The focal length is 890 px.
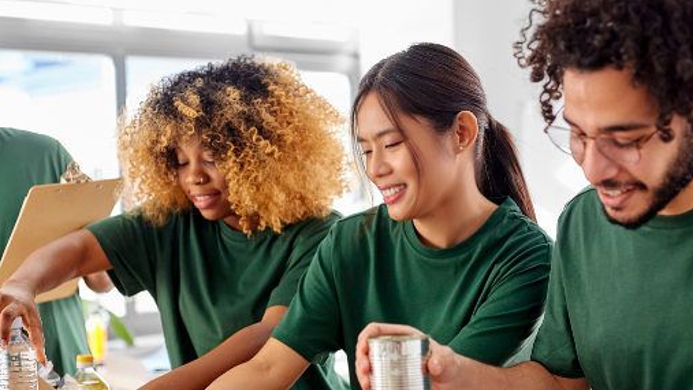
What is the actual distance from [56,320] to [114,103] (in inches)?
80.4

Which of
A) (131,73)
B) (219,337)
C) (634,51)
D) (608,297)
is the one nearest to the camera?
(634,51)

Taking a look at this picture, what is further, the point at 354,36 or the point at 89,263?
the point at 354,36

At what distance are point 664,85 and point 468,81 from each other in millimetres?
546

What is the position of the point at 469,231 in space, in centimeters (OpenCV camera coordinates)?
(22, 7, 158)

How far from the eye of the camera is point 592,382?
4.51 ft

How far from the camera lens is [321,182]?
1969mm

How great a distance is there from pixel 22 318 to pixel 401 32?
11.4 ft

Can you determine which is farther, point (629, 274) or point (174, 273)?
point (174, 273)

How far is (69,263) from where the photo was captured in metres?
1.95

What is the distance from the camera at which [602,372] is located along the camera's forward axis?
4.39 ft

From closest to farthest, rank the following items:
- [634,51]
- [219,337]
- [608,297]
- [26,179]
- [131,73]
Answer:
[634,51] → [608,297] → [219,337] → [26,179] → [131,73]

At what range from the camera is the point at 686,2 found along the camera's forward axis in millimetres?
1135

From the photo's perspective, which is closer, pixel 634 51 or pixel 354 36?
pixel 634 51

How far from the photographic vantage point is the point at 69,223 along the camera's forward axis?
6.84ft

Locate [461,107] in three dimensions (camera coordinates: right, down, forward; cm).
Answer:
(20, -15, 159)

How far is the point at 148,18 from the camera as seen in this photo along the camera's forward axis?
4391 millimetres

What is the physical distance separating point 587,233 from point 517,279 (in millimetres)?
162

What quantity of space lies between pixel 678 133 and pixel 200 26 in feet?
12.1

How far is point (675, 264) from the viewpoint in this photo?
1.25 metres

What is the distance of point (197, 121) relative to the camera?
1.91m

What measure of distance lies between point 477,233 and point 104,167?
315 cm

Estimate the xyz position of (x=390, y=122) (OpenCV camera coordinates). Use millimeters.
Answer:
(75, -124, 1543)
